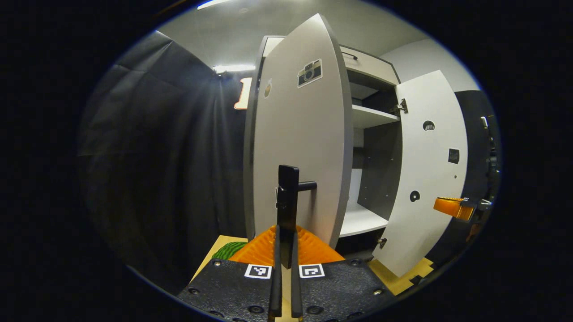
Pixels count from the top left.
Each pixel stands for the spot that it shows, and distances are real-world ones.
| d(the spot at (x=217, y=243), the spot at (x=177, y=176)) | 50 cm. |
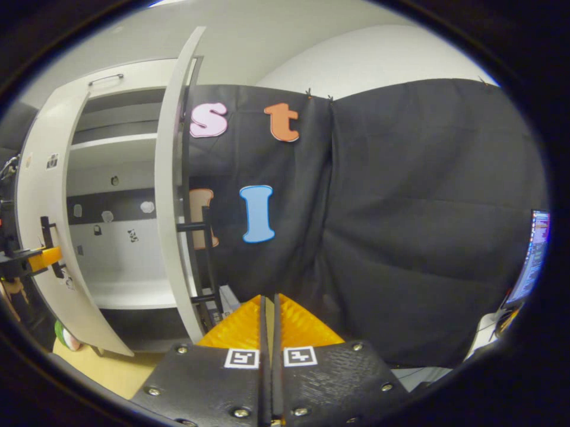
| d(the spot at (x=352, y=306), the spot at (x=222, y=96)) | 125 cm. |
